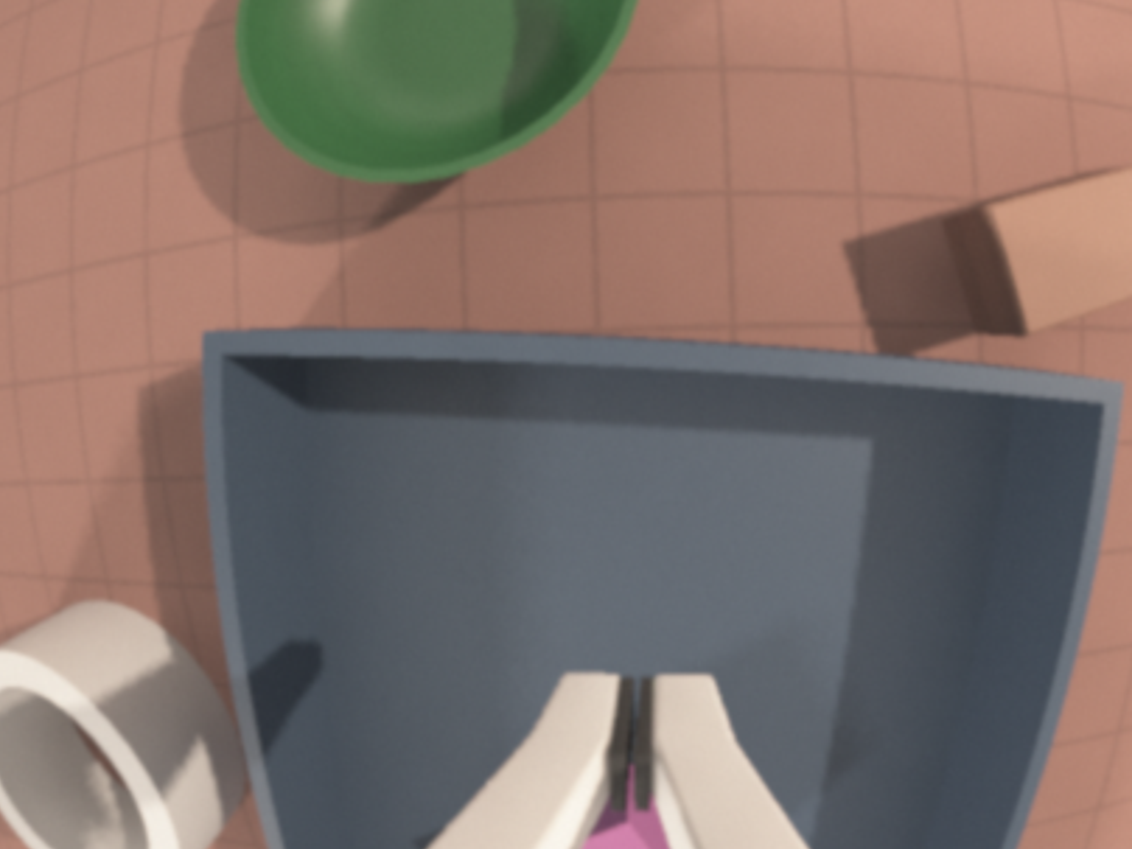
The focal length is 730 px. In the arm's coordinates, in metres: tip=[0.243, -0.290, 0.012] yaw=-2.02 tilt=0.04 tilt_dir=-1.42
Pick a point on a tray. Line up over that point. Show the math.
Tray: at (648, 553)
Where the gripper would land: (642, 532)
Offset right in the image: about 0.002 m
Offset up in the image: about -0.006 m
Image right, in the arm's axes = (cos(yaw), sin(yaw)) = (cos(-2.02), sin(-2.02)) = (-0.434, -0.901)
Image up, in the arm's axes = (-sin(yaw), cos(yaw)) = (0.901, -0.434)
Move = offset right * image right + offset up * image up = 0.002 * (-0.434, -0.901) + (-0.006) * (0.901, -0.434) = (-0.006, 0.001) m
New position = tip + move = (0.243, -0.290) + (-0.006, 0.001) = (0.237, -0.289) m
Distance to move = sqrt((-0.006)^2 + 0.001^2) = 0.006 m
Lined up before the move (within 0.02 m)? 0.006 < 0.02, so yes
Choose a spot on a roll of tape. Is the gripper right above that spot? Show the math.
Roll of tape: at (133, 721)
Where the gripper would land: (642, 532)
Offset right in the image: about -0.150 m
Offset up in the image: about -0.052 m
Image right, in the arm's axes = (cos(yaw), sin(yaw)) = (cos(-2.02), sin(-2.02)) = (-0.434, -0.901)
Image up, in the arm's axes = (-sin(yaw), cos(yaw)) = (0.901, -0.434)
Move = offset right * image right + offset up * image up = -0.150 * (-0.434, -0.901) + (-0.052) * (0.901, -0.434) = (0.018, 0.158) m
New position = tip + move = (0.243, -0.290) + (0.018, 0.158) = (0.261, -0.132) m
Distance to move = sqrt(0.018^2 + 0.158^2) = 0.159 m
Lined up (within 0.02 m)? 0.159 >= 0.02, so no
